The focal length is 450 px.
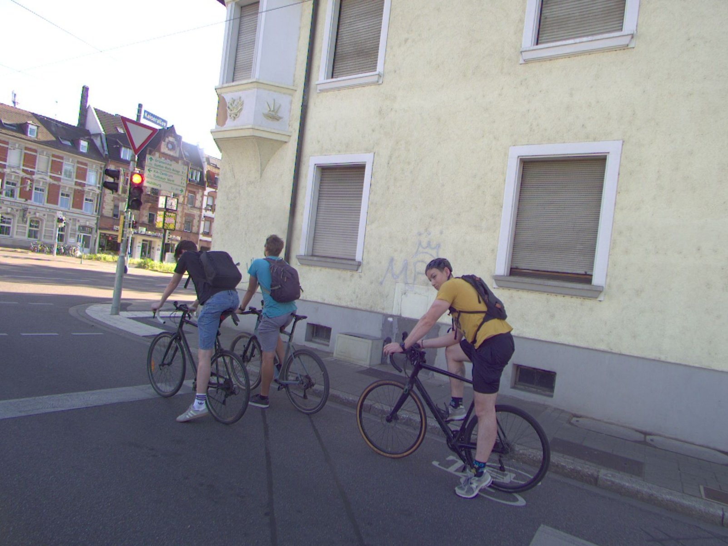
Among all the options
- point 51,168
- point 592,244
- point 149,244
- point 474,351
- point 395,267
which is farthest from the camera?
point 149,244

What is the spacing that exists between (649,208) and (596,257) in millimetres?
864

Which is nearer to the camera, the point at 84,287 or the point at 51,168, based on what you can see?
the point at 84,287

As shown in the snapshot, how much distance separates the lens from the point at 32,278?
54.7 feet

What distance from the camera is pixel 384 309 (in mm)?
7837

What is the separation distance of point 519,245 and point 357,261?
9.39ft

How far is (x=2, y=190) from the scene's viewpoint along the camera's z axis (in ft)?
160

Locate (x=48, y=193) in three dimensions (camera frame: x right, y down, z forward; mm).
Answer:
(-34913, -8452, 52133)

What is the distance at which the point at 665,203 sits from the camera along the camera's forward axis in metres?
5.60

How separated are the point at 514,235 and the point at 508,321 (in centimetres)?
343

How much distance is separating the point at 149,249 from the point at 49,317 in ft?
208

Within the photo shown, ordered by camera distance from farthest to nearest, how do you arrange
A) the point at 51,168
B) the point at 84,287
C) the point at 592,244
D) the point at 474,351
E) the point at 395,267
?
the point at 51,168 > the point at 84,287 > the point at 395,267 > the point at 592,244 > the point at 474,351

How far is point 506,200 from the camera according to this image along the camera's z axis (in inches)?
264

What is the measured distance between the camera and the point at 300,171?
916 cm

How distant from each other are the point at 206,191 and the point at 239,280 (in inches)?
2702

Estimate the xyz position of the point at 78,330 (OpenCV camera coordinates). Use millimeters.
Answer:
(-5156, 1000, 8398)

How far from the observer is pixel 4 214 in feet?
161

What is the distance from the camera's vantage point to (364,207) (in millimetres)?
8180

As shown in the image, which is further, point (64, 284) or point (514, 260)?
point (64, 284)

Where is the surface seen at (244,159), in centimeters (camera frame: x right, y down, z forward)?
(-257, -237, 995)

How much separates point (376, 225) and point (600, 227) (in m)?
3.66

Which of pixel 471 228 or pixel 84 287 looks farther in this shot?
pixel 84 287

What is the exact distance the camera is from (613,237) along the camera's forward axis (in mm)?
5880
